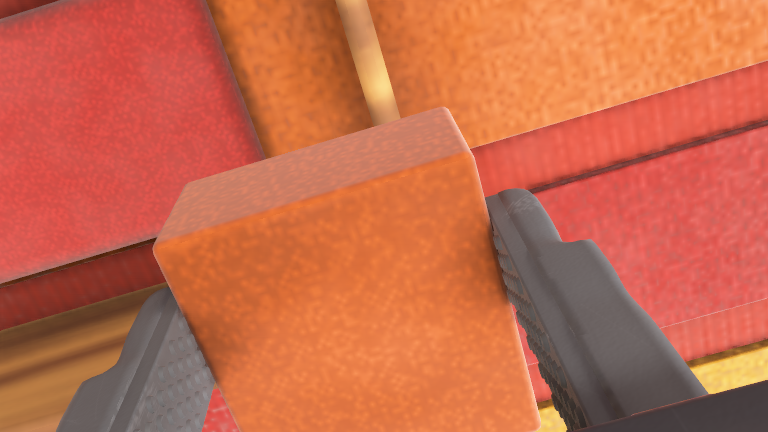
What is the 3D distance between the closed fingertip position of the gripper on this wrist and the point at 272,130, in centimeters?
26.8

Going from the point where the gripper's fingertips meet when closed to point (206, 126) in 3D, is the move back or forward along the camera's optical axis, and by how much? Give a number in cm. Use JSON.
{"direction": "forward", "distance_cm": 23.1}

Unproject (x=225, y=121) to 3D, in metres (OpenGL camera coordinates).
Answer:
(-0.086, 0.051, -0.387)

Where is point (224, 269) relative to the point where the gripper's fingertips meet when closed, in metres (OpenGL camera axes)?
(-0.023, 0.003, 0.017)

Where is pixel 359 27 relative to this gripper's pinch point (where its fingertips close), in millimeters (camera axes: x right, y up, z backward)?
(-2, 89, -129)

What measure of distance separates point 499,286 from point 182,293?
0.207ft

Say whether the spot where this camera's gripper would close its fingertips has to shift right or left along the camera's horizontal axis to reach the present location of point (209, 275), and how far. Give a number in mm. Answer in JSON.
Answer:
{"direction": "left", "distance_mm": 26}

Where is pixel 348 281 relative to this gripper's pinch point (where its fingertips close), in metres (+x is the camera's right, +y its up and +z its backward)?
(0.001, 0.001, 0.014)

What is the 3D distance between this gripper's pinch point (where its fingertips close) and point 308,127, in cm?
26.6

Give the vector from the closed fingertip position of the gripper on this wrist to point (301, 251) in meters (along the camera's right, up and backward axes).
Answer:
(-0.008, 0.007, 0.017)

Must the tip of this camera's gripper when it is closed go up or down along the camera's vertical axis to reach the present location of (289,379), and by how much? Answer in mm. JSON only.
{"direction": "down", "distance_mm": 21}

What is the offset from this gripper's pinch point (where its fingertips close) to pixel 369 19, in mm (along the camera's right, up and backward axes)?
(2, 93, -131)

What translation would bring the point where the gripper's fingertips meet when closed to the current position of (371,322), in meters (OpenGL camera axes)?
(0.005, -0.008, 0.010)

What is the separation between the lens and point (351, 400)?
15.3 centimetres

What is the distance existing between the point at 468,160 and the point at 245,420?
0.074 m

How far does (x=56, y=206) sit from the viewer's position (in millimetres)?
398

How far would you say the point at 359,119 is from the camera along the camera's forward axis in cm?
41.1

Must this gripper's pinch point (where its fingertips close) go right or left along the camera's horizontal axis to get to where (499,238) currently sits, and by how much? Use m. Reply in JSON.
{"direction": "right", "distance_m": 0.030}

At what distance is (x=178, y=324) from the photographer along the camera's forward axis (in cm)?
14.1

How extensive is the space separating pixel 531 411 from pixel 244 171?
0.084 m
